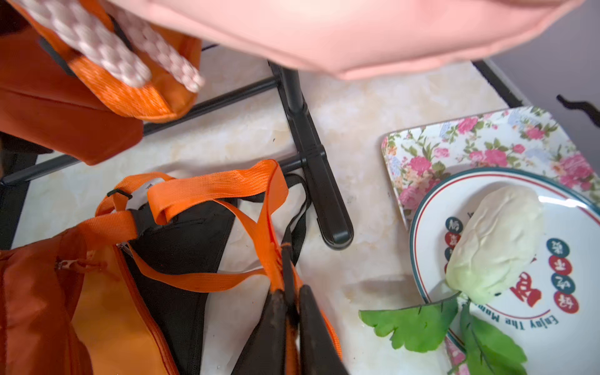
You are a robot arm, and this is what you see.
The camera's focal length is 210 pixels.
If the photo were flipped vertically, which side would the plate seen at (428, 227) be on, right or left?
Right.
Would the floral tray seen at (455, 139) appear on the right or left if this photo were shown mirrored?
Left.
